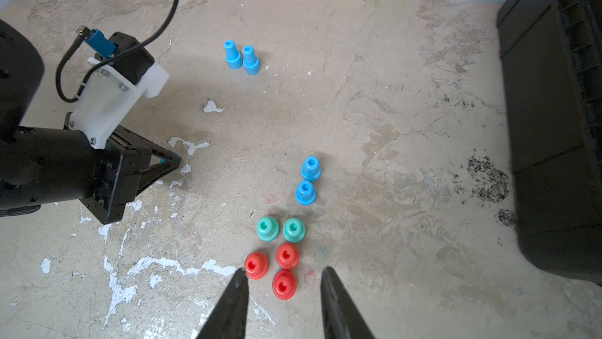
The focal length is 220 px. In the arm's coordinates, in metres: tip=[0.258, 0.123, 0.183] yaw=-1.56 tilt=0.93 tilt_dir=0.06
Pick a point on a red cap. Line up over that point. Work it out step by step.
Red cap: pixel (284, 282)
Spot straight below the gripper: (292, 276)
Offset right in the image ≈ -0.008 m
Offset up in the image ≈ -0.005 m
Image right, in the arm's axes = (cos(yaw), sin(yaw)) = (cos(-1.56), sin(-1.56)) = (0.011, -1.000)
Image up, in the arm's axes = (-sin(yaw), cos(yaw)) = (1.000, 0.011)
Move = offset right · image right + offset up · image up = -0.008 · (0.011, -1.000) + (-0.005) · (1.000, 0.011) = (-0.005, 0.008) m
Goal = tip + move = (0.258, 0.123) + (-0.005, 0.008) = (0.253, 0.131) m
Distance to move = √((-0.005)² + 0.008²) = 0.009 m
Lined up to begin with (within 0.02 m)? 0.009 < 0.02, so yes
